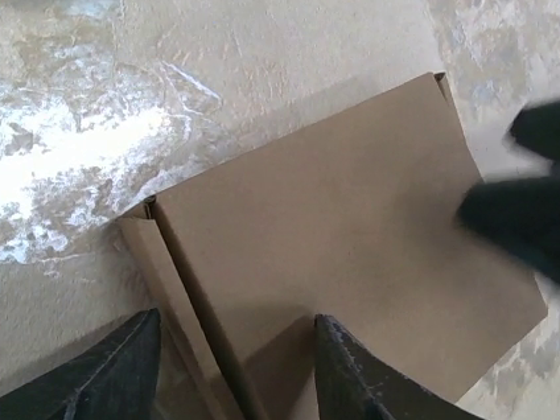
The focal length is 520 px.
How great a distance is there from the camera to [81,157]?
14.8 cm

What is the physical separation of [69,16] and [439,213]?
135 mm

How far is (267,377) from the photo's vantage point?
0.138 m

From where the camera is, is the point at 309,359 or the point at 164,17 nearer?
the point at 309,359

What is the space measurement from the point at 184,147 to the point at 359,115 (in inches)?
2.30

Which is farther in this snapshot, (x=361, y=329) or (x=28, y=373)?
(x=361, y=329)

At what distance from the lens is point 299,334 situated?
0.479 feet

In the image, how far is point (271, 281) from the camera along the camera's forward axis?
0.144 meters

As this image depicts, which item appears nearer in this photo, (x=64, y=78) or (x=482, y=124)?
(x=64, y=78)

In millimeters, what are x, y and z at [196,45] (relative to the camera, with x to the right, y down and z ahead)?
(-28, -55, 174)

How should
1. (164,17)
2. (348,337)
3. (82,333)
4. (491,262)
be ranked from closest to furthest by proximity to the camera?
(348,337), (82,333), (164,17), (491,262)

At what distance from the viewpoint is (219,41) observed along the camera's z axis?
17.9 cm

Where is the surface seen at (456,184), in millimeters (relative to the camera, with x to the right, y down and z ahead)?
(65, -9, 192)

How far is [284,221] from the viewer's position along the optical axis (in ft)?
0.492

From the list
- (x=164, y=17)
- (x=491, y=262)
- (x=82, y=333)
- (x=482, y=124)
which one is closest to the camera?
(x=82, y=333)

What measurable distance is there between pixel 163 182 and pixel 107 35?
1.86 inches

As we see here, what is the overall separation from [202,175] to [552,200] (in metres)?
0.085

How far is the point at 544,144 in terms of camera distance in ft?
0.561

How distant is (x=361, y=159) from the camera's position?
0.555ft

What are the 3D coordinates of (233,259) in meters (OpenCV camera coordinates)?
(-0.013, 0.014, 0.139)

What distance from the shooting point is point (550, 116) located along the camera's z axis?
0.549 feet

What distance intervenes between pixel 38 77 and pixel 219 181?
0.193 feet

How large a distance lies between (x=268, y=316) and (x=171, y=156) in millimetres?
61
